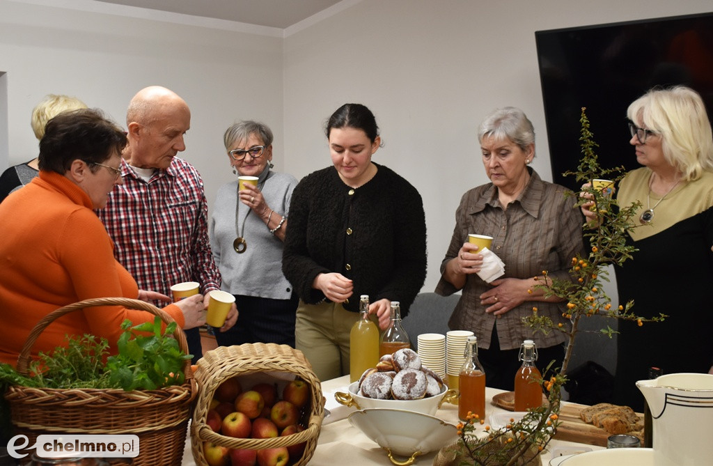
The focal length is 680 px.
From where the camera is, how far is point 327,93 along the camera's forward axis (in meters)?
5.02

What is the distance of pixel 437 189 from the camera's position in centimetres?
423

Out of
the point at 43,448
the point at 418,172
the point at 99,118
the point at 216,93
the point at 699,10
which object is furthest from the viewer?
the point at 216,93

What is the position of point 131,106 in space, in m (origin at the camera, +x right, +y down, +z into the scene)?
(-0.83, -0.47, 2.53)

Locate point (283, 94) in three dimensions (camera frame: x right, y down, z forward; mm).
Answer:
(-589, -1121, 5531)

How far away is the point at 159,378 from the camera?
4.58ft

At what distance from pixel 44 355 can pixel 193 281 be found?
1.35 m

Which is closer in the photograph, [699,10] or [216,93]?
[699,10]

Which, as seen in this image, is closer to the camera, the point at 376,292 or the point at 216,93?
the point at 376,292

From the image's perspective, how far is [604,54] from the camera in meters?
3.02

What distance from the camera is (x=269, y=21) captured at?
5.24 m

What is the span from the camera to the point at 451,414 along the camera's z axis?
1869 mm

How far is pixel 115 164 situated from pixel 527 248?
1479mm

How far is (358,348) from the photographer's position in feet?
6.73

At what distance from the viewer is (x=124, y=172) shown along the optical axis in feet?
8.24

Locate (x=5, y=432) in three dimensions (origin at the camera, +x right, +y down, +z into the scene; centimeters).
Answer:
(-76, 43, 148)

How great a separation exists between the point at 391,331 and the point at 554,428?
0.89m

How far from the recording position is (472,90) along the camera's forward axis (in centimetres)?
398

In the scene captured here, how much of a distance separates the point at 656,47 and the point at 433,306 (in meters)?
1.81

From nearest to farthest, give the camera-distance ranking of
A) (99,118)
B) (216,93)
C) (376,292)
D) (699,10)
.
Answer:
(99,118) < (376,292) < (699,10) < (216,93)

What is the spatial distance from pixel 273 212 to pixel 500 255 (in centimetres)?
123

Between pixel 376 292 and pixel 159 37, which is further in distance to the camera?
pixel 159 37

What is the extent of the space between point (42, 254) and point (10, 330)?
22 cm
